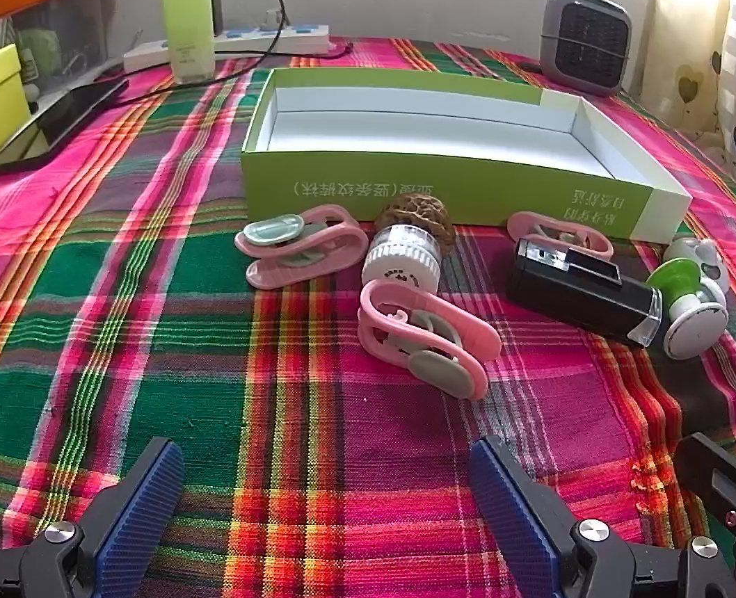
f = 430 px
Along the viewing direction, how far away is pixel (414, 518)?
11 centimetres
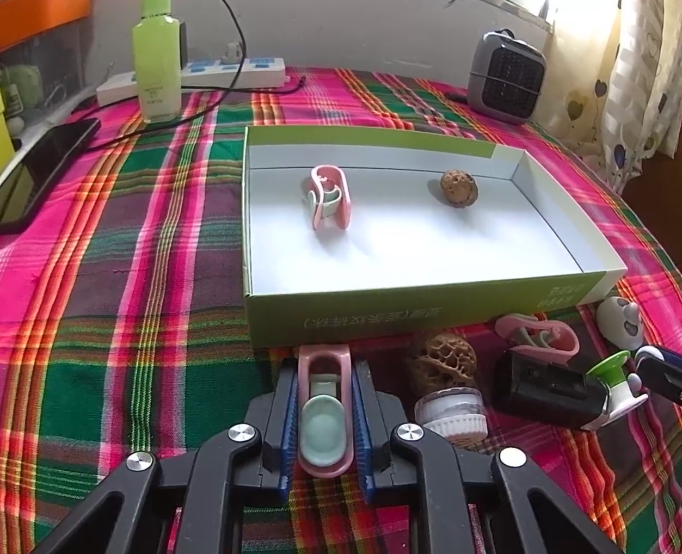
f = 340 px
Along the viewing direction, how far away is pixel (437, 330)?
16 centimetres
